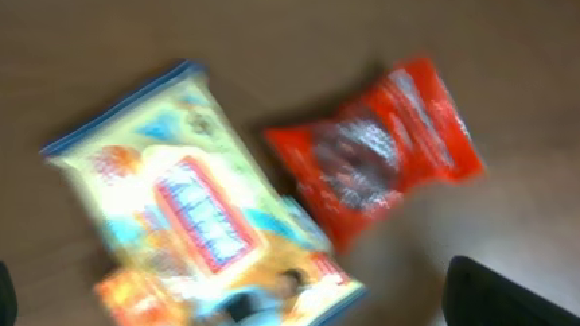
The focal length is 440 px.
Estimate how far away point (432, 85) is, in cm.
37.9
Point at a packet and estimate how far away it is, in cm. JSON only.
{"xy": [229, 284], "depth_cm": 30.4}
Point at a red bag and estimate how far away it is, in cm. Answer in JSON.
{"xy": [358, 156], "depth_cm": 35.6}
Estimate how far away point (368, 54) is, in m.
0.41
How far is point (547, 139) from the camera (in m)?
0.42
